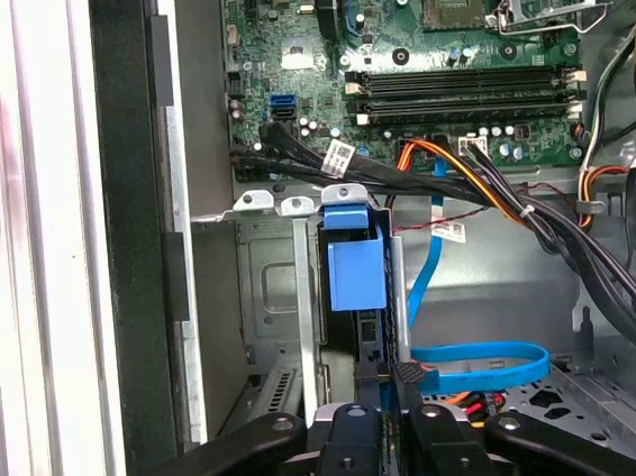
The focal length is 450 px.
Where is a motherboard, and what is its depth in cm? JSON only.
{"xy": [365, 43], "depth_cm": 30.6}
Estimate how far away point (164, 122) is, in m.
0.156
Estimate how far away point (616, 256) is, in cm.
25.8
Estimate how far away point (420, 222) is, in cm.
32.6
